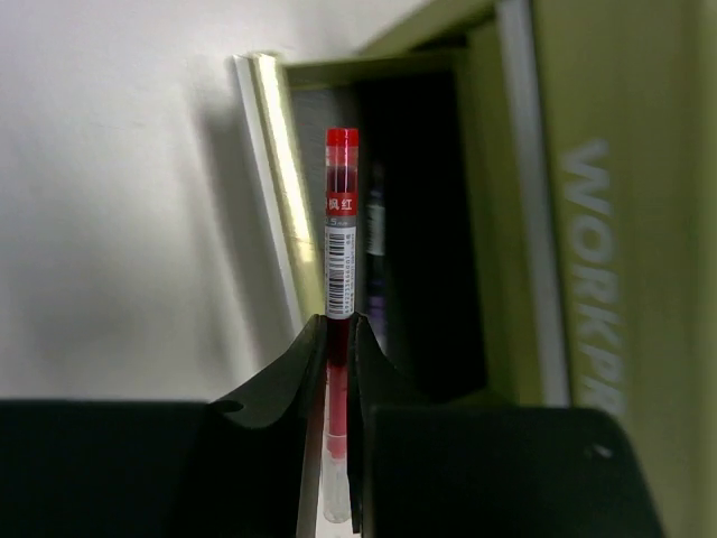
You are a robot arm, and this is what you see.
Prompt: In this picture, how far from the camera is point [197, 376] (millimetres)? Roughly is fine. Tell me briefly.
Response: It's about 271 mm away.

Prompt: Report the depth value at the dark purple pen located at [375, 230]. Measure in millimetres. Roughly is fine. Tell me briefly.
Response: Maybe 274 mm.

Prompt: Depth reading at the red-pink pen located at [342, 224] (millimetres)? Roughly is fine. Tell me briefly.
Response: 130 mm, roughly.

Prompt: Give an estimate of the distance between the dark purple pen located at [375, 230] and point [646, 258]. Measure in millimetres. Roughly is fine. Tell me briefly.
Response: About 158 mm.

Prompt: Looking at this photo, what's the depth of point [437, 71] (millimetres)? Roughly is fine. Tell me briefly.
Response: 270 mm or so.

